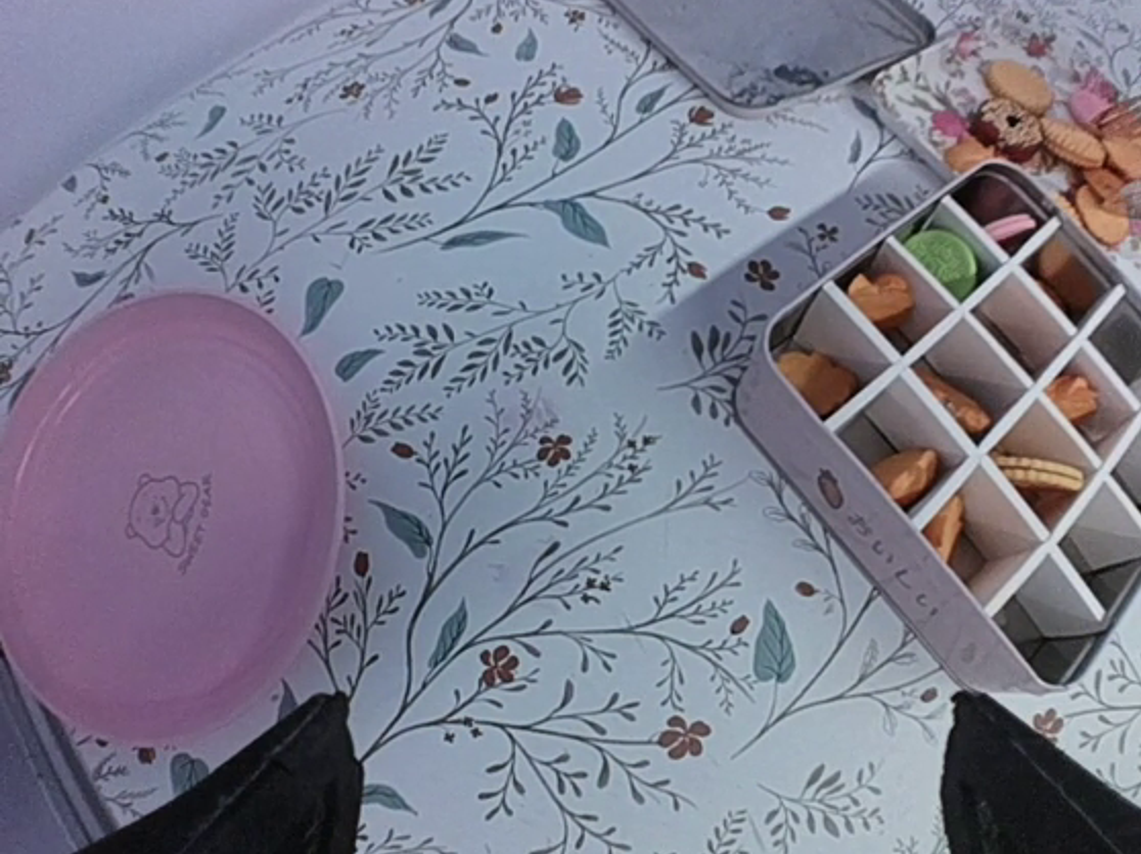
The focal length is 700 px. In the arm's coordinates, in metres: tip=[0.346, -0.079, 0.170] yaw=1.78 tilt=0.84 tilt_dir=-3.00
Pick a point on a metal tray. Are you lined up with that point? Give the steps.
Metal tray: at (769, 17)
Going straight down, the gripper lands at: (615, 696)
Offset right in the image ≈ 0.090 m
Offset up in the image ≈ 0.387 m
Image right, in the arm's axes = (cos(yaw), sin(yaw)) = (cos(1.78), sin(1.78)) = (-0.208, 0.978)
Image up, in the arm's axes = (-sin(yaw), cos(yaw)) = (-0.978, -0.208)
Move = offset right × image right + offset up × image up = 0.090 × (-0.208, 0.978) + 0.387 × (-0.978, -0.208) = (-0.397, 0.008) m
New position = tip + move = (0.346, -0.079) + (-0.397, 0.008) = (-0.051, -0.071) m
Distance to move = √((-0.397)² + 0.008²) = 0.397 m
Lined up (within 0.02 m)? 0.397 ≥ 0.02, so no
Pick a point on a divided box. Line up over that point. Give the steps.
Divided box: at (1043, 573)
Going straight down, the gripper lands at: (615, 696)
Offset right in the image ≈ 0.162 m
Offset up in the image ≈ 0.037 m
Image right, in the arm's axes = (cos(yaw), sin(yaw)) = (cos(1.78), sin(1.78)) = (-0.208, 0.978)
Image up, in the arm's axes = (-sin(yaw), cos(yaw)) = (-0.978, -0.208)
Move = offset right × image right + offset up × image up = 0.162 × (-0.208, 0.978) + 0.037 × (-0.978, -0.208) = (-0.070, 0.151) m
New position = tip + move = (0.346, -0.079) + (-0.070, 0.151) = (0.276, 0.072) m
Distance to move = √((-0.070)² + 0.151²) = 0.166 m
Lined up already (within 0.02 m)? 0.166 ≥ 0.02, so no
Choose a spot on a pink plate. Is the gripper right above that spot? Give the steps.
Pink plate: at (170, 470)
Going straight down, the gripper lands at: (615, 696)
Offset right in the image ≈ -0.201 m
Offset up in the image ≈ 0.078 m
Image right, in the arm's axes = (cos(yaw), sin(yaw)) = (cos(1.78), sin(1.78)) = (-0.208, 0.978)
Image up, in the arm's axes = (-sin(yaw), cos(yaw)) = (-0.978, -0.208)
Move = offset right × image right + offset up × image up = -0.201 × (-0.208, 0.978) + 0.078 × (-0.978, -0.208) = (-0.034, -0.213) m
New position = tip + move = (0.346, -0.079) + (-0.034, -0.213) = (0.312, -0.292) m
Distance to move = √((-0.034)² + (-0.213)²) = 0.216 m
Lined up (within 0.02 m)? 0.216 ≥ 0.02, so no
